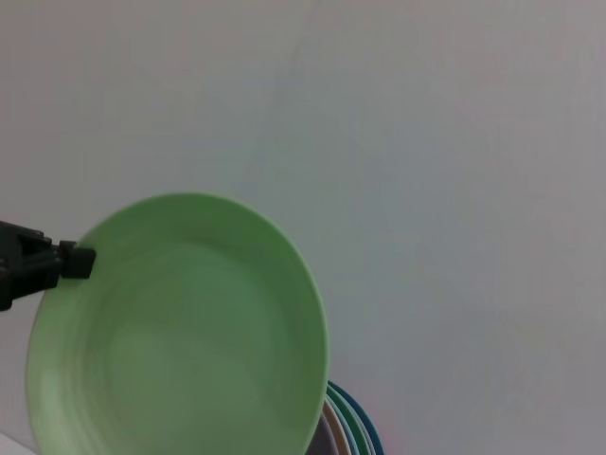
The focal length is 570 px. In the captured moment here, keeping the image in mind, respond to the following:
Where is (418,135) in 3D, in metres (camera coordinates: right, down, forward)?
(0.118, -0.102, 0.624)

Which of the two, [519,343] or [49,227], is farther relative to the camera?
[49,227]

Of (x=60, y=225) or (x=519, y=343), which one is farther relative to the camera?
(x=60, y=225)

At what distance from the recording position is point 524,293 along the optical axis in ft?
1.797

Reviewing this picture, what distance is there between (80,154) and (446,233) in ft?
1.490

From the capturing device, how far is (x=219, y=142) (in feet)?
2.272

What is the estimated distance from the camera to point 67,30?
2.497 feet

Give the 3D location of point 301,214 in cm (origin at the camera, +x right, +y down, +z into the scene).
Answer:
(-0.9, -1.6, 63.7)

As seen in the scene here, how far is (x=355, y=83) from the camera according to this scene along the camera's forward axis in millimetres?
664

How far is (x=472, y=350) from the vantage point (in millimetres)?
547

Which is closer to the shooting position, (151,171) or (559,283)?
(559,283)

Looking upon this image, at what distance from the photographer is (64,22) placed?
0.764 metres

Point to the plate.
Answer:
[180, 331]

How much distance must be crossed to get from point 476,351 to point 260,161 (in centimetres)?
31.6

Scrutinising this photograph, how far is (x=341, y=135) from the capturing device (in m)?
0.652

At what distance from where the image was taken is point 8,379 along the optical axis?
634 millimetres

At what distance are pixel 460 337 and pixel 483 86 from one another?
0.876ft

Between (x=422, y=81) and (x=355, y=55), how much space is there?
88mm
